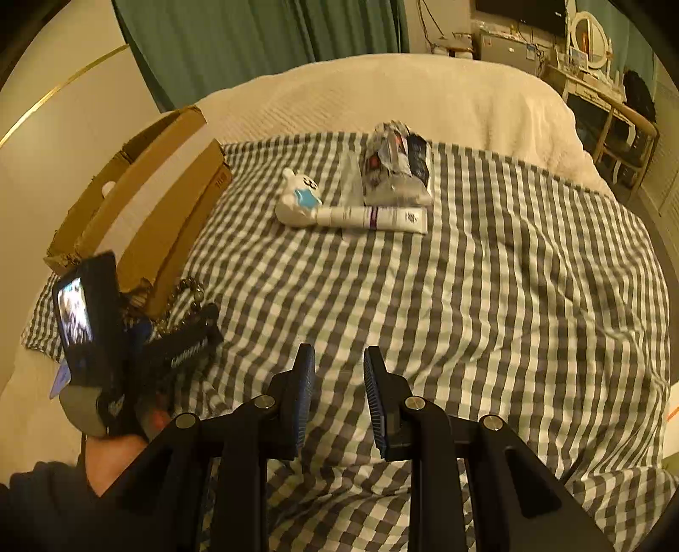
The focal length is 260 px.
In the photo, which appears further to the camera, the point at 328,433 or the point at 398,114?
the point at 398,114

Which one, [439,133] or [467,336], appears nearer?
[467,336]

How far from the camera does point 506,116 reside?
301 mm

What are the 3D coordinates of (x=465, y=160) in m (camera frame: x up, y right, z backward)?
(0.158, 0.159, -0.279)

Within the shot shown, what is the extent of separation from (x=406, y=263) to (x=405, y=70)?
1.370ft

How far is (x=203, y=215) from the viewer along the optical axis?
319 mm

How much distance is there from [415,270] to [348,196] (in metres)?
0.125

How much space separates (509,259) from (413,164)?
0.469 feet

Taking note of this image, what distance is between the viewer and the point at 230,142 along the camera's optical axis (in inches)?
16.87

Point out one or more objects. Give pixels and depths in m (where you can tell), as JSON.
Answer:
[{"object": "white bunny toy", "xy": [299, 201], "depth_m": 0.259}, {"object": "white tube", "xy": [374, 218], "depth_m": 0.251}, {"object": "cream bed", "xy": [382, 93], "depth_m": 0.358}, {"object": "bracelet", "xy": [186, 292]}, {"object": "clear packet", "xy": [394, 163]}, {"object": "checked cloth", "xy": [487, 297], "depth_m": 0.207}]

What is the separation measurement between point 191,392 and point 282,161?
327mm

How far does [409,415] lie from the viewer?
73 mm

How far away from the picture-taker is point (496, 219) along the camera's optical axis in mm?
230

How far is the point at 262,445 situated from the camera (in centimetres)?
6.5

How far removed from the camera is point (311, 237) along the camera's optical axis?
279 millimetres

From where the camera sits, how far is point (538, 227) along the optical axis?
220 millimetres

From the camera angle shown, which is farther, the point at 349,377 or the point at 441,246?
the point at 441,246

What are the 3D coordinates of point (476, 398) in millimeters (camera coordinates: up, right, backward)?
(-82, 98, -156)
